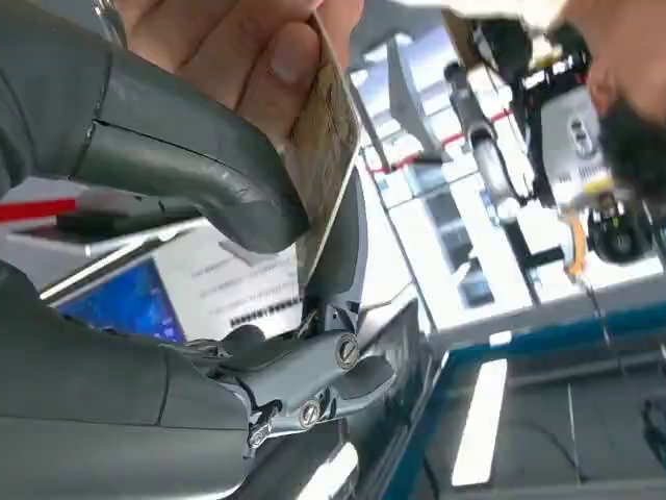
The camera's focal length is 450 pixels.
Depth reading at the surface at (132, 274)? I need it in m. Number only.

5.19

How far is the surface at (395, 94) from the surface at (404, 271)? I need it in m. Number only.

2.09

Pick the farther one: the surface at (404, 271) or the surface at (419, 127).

surface at (404, 271)

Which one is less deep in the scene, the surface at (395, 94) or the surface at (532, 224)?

surface at (395, 94)

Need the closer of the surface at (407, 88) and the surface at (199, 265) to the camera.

surface at (407, 88)

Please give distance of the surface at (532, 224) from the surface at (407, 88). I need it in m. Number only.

2.09

